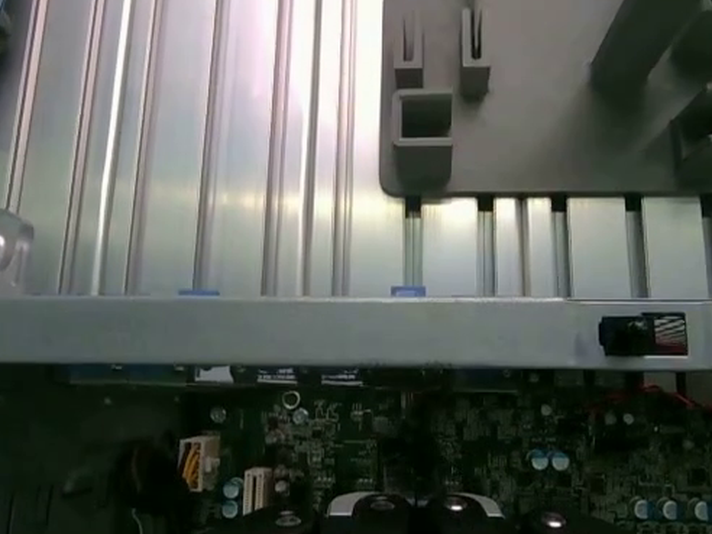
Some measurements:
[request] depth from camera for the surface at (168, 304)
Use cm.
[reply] 14.2
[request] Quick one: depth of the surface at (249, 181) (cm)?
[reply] 33.0
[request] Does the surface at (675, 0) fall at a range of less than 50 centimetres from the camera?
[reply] yes
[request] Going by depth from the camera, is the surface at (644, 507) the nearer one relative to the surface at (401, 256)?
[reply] yes
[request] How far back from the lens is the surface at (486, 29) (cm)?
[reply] 32.9
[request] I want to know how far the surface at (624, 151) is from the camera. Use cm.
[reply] 30.4
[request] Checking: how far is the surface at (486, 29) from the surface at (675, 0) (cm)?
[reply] 11.0
